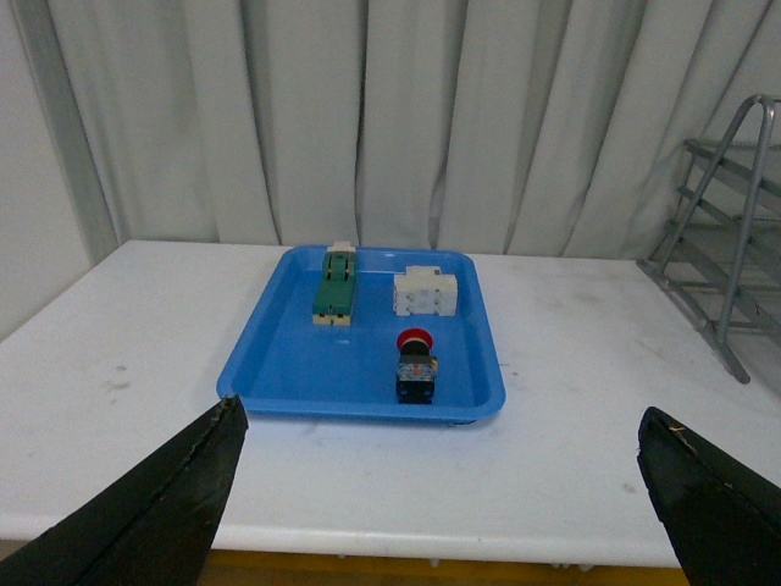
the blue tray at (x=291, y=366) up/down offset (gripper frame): 25 cm down.
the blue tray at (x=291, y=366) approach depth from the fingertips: 33 cm.
